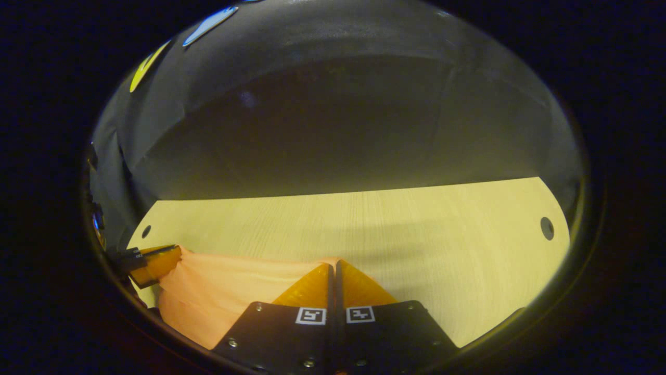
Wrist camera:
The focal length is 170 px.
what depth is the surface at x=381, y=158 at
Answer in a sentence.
It's 7.2 inches away.
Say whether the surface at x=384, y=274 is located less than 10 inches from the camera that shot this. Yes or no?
Yes
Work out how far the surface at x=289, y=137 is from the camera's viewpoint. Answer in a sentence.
I'd say 6.6 inches.
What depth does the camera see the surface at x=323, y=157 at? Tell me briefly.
7.4 inches, roughly.
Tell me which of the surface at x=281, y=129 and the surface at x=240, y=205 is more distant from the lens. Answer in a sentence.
The surface at x=240, y=205 sits farther back.
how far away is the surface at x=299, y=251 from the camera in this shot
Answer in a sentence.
The depth is 6.4 inches.
